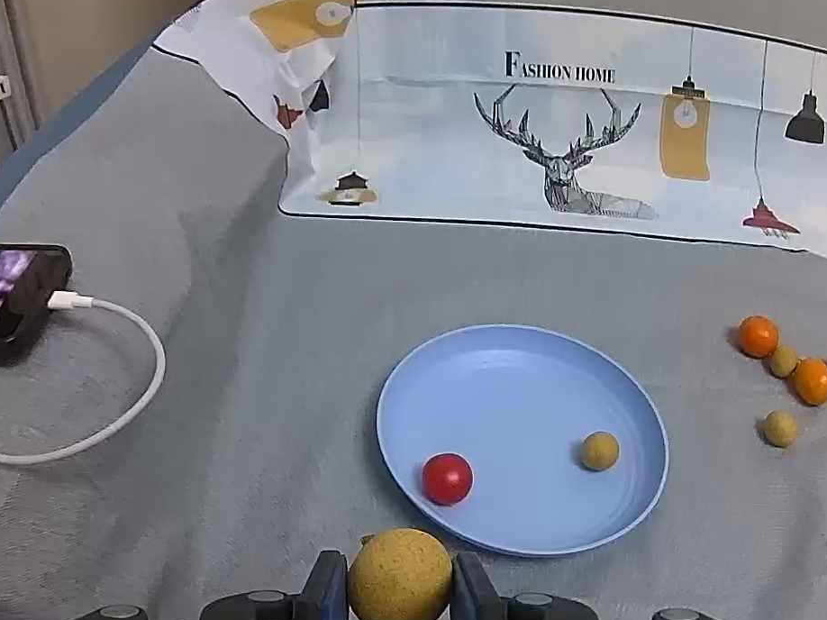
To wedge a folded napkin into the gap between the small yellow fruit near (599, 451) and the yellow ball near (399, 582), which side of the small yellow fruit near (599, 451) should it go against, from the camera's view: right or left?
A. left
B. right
A
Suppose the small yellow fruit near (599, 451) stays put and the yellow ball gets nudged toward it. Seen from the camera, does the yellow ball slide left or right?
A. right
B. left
A
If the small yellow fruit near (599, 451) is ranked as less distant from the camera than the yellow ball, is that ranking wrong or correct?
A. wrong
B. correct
A
